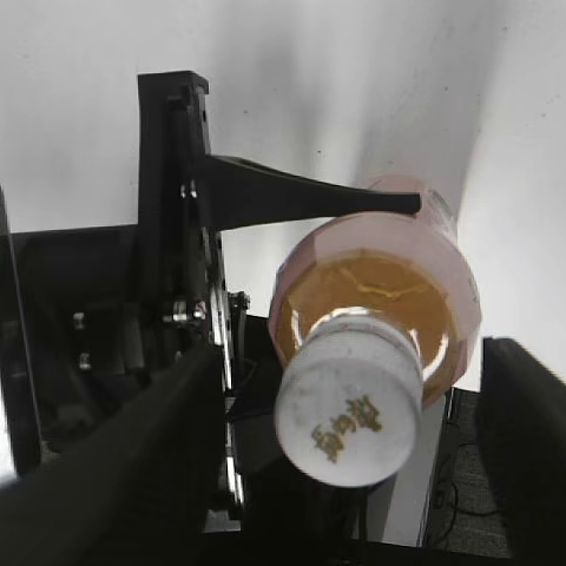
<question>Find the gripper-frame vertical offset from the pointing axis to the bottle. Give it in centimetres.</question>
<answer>Up 0.5 cm.</answer>
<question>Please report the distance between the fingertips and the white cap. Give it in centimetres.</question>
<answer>0.8 cm.</answer>
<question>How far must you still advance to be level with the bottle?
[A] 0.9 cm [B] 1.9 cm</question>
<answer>B</answer>
